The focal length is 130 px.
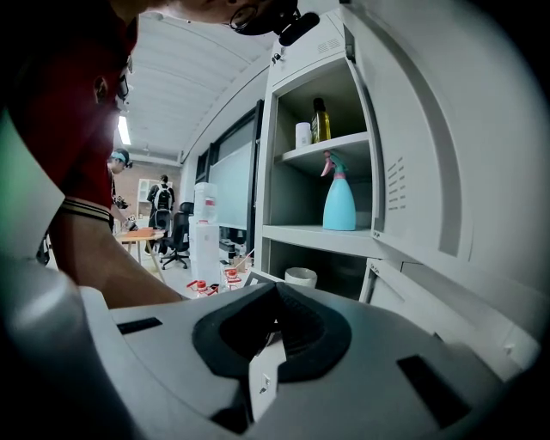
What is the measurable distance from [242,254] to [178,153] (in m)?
4.147

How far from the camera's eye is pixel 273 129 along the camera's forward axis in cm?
33.4

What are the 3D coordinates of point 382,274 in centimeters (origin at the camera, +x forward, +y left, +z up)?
(12.3, -13.0, -6.8)

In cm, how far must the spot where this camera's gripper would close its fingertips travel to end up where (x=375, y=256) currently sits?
16.7

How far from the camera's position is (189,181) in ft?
10.299

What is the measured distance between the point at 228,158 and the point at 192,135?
5.204ft

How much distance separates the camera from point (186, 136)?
259.2 centimetres

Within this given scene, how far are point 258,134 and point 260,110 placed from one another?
438mm

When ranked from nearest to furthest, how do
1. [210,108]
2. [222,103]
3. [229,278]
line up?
1. [229,278]
2. [222,103]
3. [210,108]

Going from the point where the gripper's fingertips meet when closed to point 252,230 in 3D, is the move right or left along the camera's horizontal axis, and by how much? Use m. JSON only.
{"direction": "left", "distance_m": 0.266}

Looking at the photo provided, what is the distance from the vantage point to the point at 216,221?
153.5 cm

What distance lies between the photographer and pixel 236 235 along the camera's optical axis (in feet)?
7.097

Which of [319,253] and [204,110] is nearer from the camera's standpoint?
[319,253]

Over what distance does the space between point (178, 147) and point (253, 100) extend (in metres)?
3.004

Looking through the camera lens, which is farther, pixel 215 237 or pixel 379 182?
pixel 215 237

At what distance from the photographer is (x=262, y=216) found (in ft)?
1.085

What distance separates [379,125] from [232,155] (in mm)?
2283

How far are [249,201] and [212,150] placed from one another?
7.064 feet

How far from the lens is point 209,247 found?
1384mm

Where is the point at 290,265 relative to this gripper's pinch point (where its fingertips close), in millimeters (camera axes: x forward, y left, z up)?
(323, -58, -106)

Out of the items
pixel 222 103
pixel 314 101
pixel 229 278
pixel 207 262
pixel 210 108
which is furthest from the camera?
pixel 210 108

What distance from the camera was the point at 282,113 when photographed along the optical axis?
361 millimetres

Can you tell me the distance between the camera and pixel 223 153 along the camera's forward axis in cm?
244.2

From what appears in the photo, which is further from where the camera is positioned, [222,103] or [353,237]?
[222,103]

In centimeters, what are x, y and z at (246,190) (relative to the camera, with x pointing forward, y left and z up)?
(172.8, 39.9, 39.2)

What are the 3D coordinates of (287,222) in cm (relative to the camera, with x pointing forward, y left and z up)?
(41.1, -3.9, -1.0)

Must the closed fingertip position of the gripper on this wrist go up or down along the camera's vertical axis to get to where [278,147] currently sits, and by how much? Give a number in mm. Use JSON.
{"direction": "up", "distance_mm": 266}
